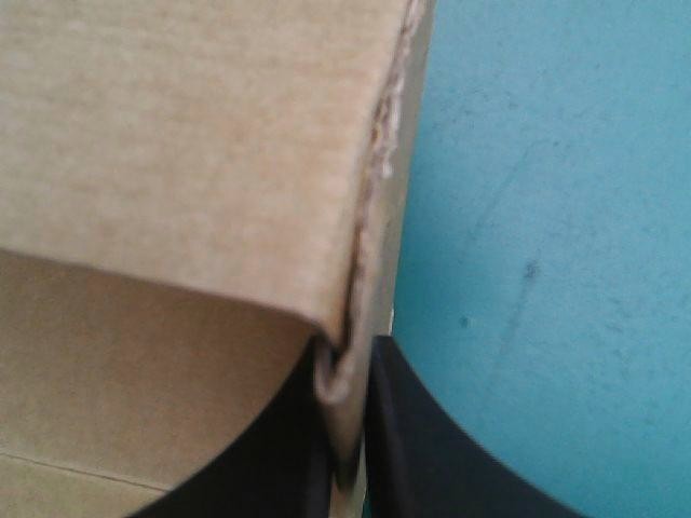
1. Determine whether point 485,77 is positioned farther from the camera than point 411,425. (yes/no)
Yes
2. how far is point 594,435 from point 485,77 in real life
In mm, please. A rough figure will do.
170 millimeters
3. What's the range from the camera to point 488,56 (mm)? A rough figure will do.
241 millimeters
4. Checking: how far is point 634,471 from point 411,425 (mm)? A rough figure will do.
217 millimeters
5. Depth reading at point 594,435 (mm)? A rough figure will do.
245 millimeters
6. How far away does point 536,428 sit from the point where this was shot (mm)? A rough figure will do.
248 millimeters
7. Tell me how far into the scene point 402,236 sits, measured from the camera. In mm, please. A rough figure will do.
250 millimeters
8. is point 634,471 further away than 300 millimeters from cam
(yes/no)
No
